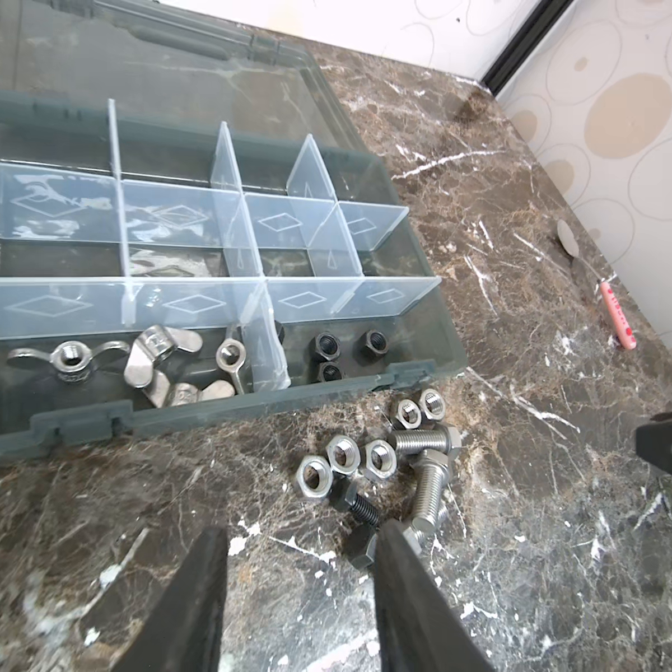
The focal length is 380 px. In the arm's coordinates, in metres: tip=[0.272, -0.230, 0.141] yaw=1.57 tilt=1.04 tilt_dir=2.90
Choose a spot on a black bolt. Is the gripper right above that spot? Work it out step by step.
Black bolt: pixel (346, 500)
Where the gripper would land: (201, 563)
Gap right in the image ≈ 0.079 m
Gap up in the image ≈ 0.031 m
Image right, in the arm's axes = (cos(yaw), sin(yaw)) = (cos(1.57), sin(1.57)) = (0.001, 1.000)
Image up, in the arm's axes = (-sin(yaw), cos(yaw)) = (-1.000, 0.001)
Move = gap right × image right + gap up × image up = 0.079 × (0.001, 1.000) + 0.031 × (-1.000, 0.001) = (-0.031, 0.079) m
Goal = tip + move = (0.272, -0.230) + (-0.031, 0.079) = (0.241, -0.151) m
Distance to move = √((-0.031)² + 0.079²) = 0.085 m
Lined up (within 0.02 m)? 0.085 ≥ 0.02, so no
